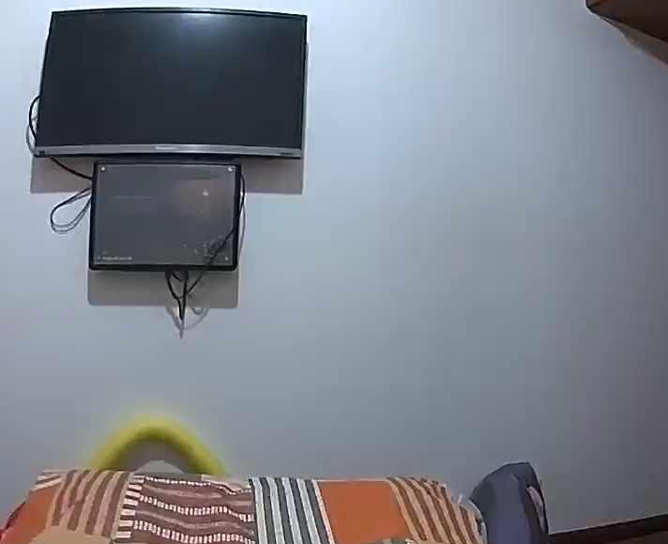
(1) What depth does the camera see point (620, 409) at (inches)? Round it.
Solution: I'd estimate 75 inches.
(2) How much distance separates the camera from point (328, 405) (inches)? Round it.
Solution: I'd estimate 64 inches.
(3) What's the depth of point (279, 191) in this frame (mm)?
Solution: Point (279, 191) sits about 1598 millimetres away.
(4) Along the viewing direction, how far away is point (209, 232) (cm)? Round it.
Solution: 147 centimetres from the camera.
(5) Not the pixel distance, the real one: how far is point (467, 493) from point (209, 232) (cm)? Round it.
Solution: About 115 centimetres apart.
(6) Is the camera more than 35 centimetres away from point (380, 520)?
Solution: Yes
